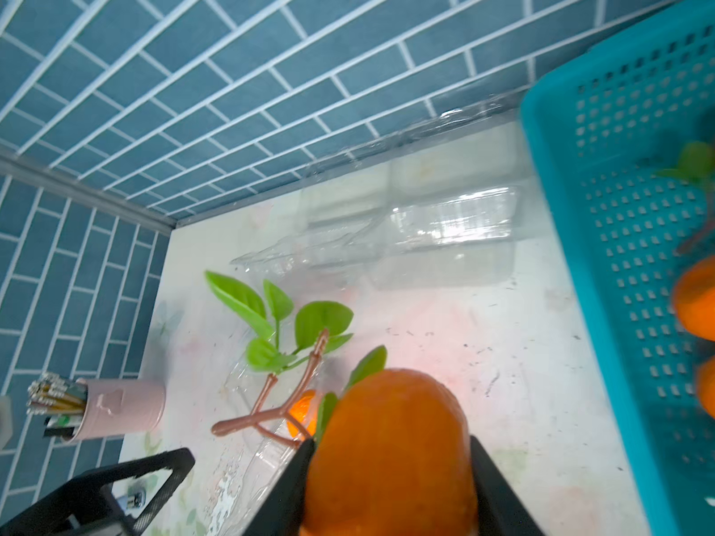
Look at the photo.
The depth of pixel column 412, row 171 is forty-four centimetres.
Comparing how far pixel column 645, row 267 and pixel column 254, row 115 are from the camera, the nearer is pixel column 645, row 267.
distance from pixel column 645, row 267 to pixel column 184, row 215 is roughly eighty-seven centimetres
